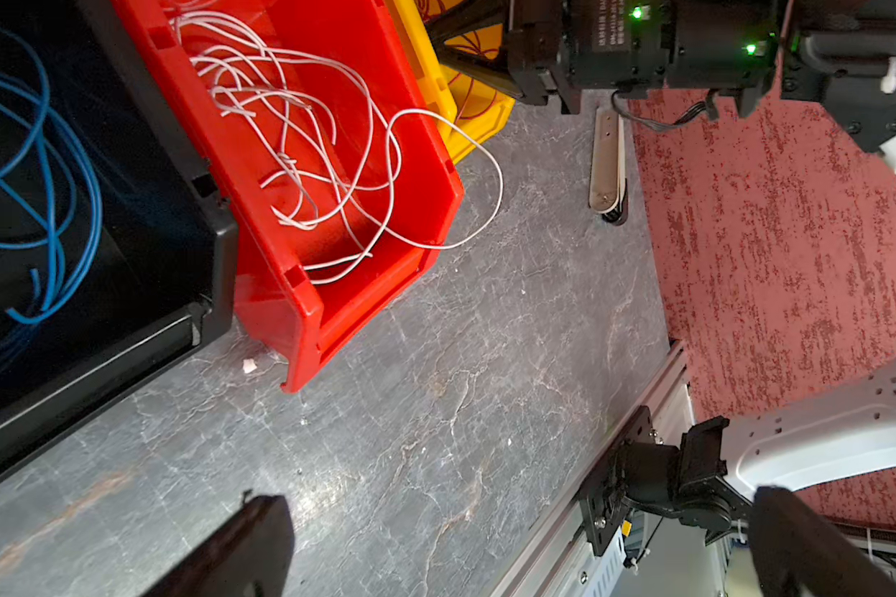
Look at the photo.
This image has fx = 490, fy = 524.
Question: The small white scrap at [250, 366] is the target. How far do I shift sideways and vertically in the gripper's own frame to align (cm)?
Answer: Shift 14.0 cm left and 7.9 cm down.

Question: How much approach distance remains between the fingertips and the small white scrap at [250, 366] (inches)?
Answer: 5.3 in or so.

